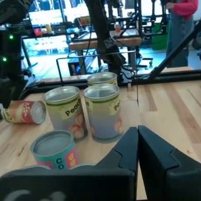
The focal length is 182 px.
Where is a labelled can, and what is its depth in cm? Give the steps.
Pixel: (23, 112)
Edges: (23, 100), (23, 123)
Span in pixels = 123 − 100 = 23 px
Physical span ≈ 6.4 cm
Depth = focal length × physical span / span in pixels = 182 × 6.4 / 23 = 50.6 cm
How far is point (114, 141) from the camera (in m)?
0.360
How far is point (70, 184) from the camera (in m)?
0.036
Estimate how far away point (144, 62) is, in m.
3.453
